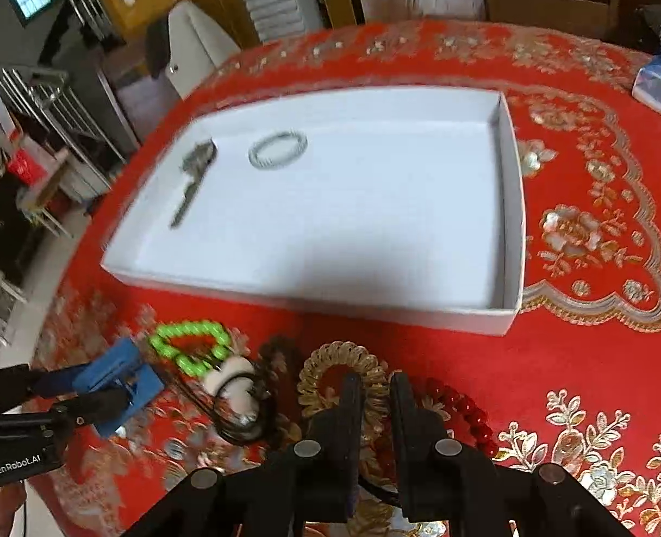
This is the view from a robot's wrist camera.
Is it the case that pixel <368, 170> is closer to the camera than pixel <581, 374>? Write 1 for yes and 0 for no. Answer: 0
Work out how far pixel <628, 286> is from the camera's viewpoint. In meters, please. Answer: approximately 0.154 m
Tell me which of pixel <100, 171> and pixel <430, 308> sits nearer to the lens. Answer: pixel <430, 308>
